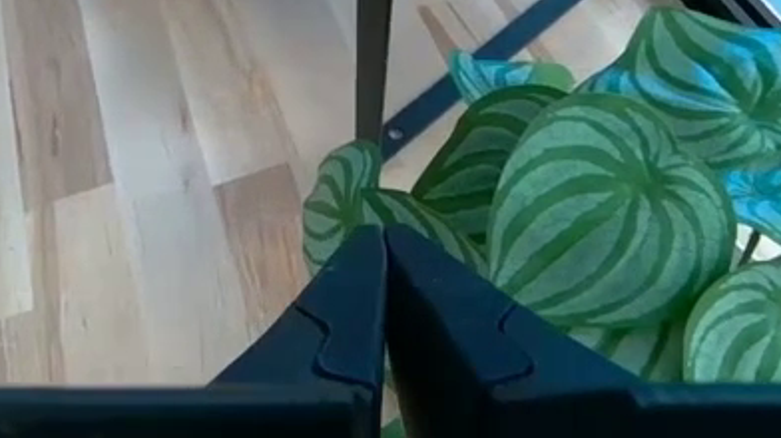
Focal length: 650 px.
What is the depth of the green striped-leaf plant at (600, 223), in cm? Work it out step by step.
True size: about 5.4 cm
Edge pixels: (518, 139), (679, 305)
Size in the image = sqrt((679 - 518)^2 + (305 - 139)^2) = 231 px
Distance from the camera = focal length * true size / size in the image = 650 * 5.4 / 231 = 15.2 cm
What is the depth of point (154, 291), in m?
0.285
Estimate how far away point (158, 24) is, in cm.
36.5
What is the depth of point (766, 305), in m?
0.147
